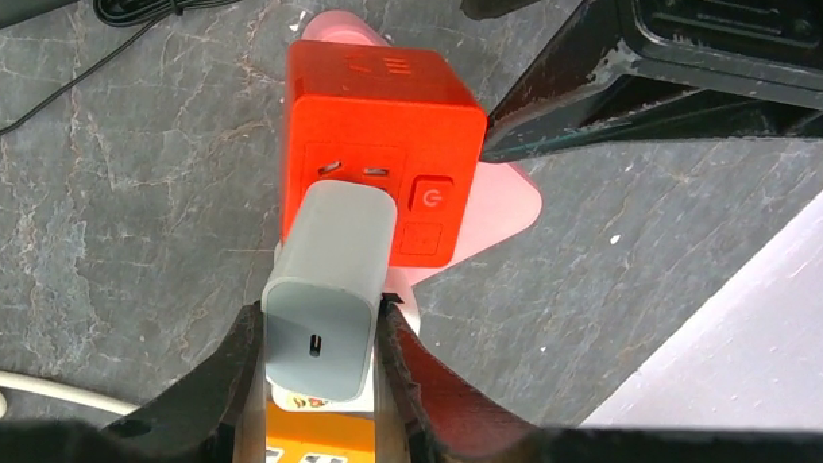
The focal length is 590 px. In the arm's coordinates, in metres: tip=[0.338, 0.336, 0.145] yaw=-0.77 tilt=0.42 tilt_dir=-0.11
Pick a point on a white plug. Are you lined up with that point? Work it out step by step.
White plug: pixel (327, 280)
Spot straight below the gripper: (324, 314)
Error right in the picture: about -0.003 m
Error up in the picture: about 0.019 m
Picture right, in the arm's axes = (cos(yaw), sin(yaw)) = (cos(-0.77), sin(-0.77)) = (0.718, -0.696)
Picture up, in the arm's axes = (-sin(yaw), cos(yaw)) = (0.696, 0.718)
Move = error right * picture right + error up * picture up = -0.003 * (0.718, -0.696) + 0.019 * (0.696, 0.718) = (0.011, 0.016) m
Target = tip + move = (0.338, 0.336) + (0.011, 0.016) = (0.349, 0.352) m
Length of the move = sqrt(0.011^2 + 0.016^2) = 0.019 m
Lined up (within 0.02 m)? 0.019 < 0.02, so yes
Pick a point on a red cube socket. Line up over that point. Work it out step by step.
Red cube socket: pixel (386, 122)
Spot straight below the gripper: (324, 314)
Error right in the picture: about 0.033 m
Error up in the picture: about 0.031 m
Picture right, in the arm's axes = (cos(yaw), sin(yaw)) = (cos(-0.77), sin(-0.77)) = (0.718, -0.696)
Picture up, in the arm's axes = (-sin(yaw), cos(yaw)) = (0.696, 0.718)
Move = error right * picture right + error up * picture up = 0.033 * (0.718, -0.696) + 0.031 * (0.696, 0.718) = (0.045, -0.001) m
Target = tip + move = (0.338, 0.336) + (0.045, -0.001) = (0.383, 0.335) m
Length of the move = sqrt(0.045^2 + (-0.001)^2) = 0.045 m
Lined up before moving (within 0.02 m)? 0.045 >= 0.02, so no
